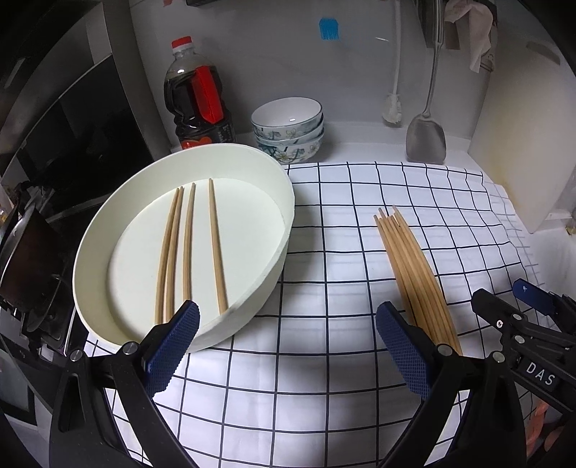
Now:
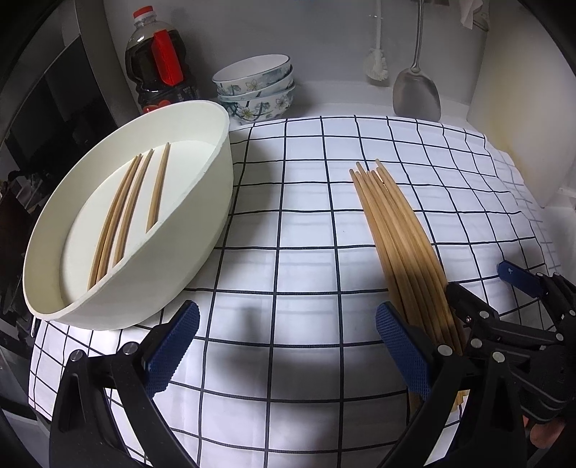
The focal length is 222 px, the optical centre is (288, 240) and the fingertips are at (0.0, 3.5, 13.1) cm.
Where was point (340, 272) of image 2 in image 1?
[372, 299]
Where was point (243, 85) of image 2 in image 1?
[284, 133]
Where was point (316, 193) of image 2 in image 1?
[349, 236]
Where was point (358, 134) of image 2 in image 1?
[379, 180]
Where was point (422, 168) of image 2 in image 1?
[429, 210]
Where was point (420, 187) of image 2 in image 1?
[428, 228]
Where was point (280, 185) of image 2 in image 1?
[320, 229]
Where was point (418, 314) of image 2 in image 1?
[426, 327]
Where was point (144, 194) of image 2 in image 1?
[199, 225]
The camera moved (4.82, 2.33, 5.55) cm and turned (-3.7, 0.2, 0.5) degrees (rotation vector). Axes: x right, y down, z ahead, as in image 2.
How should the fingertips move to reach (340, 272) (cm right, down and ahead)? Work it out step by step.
Match in image 1: (372, 299)
Lens distortion: too large to triangulate
Depth ≈ 16.5 cm
Right of the camera = (x − centre x) × depth ÷ focal length = (340 − 288) × 16.5 ÷ 222 = 3.9 cm
Down from the camera = (y − centre y) × depth ÷ focal length = (272 − 240) × 16.5 ÷ 222 = 2.4 cm
From the fingertips = (right, down, depth) − fingertips = (3.9, 2.4, 16.5) − (0.0, 3.5, 13.1) = (3.9, -1.1, 3.4) cm
Between the fingers? no
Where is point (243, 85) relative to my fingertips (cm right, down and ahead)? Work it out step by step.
Match in image 1: (284, 133)
Lens distortion: too large to triangulate
Depth ≈ 22.7 cm
Right of the camera ≈ -5.6 cm
Down from the camera ≈ -19.7 cm
From the fingertips = (right, down, depth) − fingertips = (-5.6, -19.7, 22.7) − (0.0, 3.5, 13.1) = (-5.6, -23.2, 9.6) cm
Between the fingers? no
